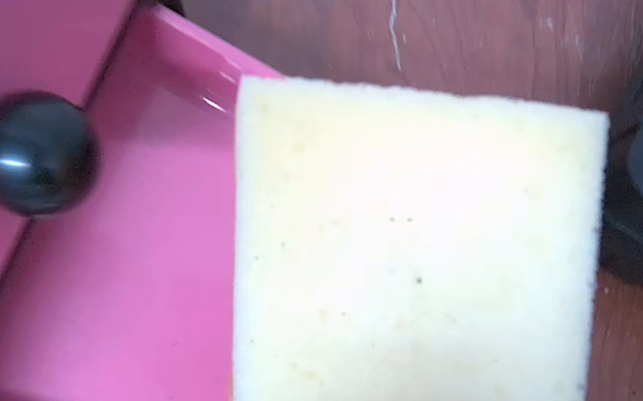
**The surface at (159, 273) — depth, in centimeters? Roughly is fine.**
The depth is 20 centimeters.

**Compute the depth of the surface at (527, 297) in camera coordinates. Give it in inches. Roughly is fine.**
Looks like 4 inches.

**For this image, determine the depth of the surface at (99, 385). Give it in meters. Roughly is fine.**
Depth: 0.18 meters.

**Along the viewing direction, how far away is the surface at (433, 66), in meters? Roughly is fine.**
Approximately 0.33 meters.

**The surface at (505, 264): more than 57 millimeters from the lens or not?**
yes

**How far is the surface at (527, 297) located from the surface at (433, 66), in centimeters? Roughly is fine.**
Approximately 26 centimeters.

